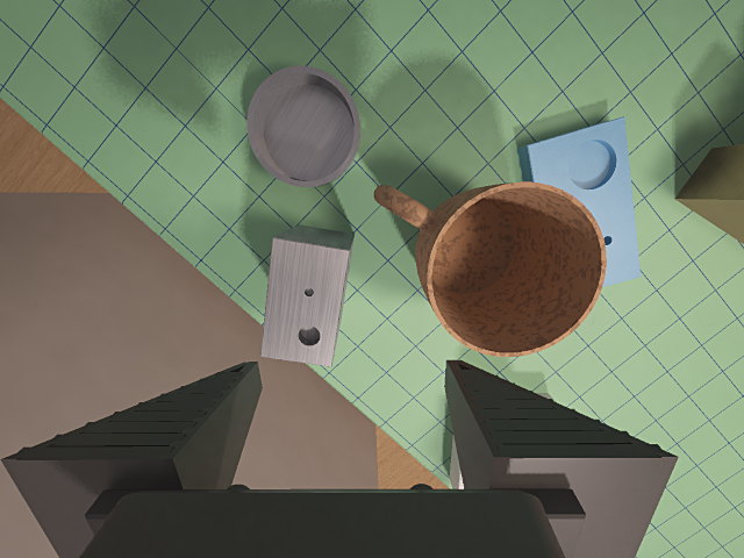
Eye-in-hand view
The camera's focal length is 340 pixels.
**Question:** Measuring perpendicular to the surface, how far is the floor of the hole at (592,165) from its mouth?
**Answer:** About 5 mm

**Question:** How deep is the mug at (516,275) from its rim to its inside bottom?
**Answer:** About 76 mm

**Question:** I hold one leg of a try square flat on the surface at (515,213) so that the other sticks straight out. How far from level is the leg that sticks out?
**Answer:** About 9 deg

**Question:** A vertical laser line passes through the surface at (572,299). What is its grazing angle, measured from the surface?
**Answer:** About 0 deg

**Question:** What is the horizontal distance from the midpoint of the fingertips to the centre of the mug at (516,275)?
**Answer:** About 74 mm

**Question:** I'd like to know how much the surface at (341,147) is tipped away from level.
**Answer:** About 0 deg

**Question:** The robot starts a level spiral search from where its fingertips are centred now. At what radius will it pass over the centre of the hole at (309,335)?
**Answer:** About 25 mm

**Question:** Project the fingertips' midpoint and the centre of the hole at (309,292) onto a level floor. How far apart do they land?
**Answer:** About 26 mm

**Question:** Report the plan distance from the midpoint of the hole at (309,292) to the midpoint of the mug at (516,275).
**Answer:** About 93 mm

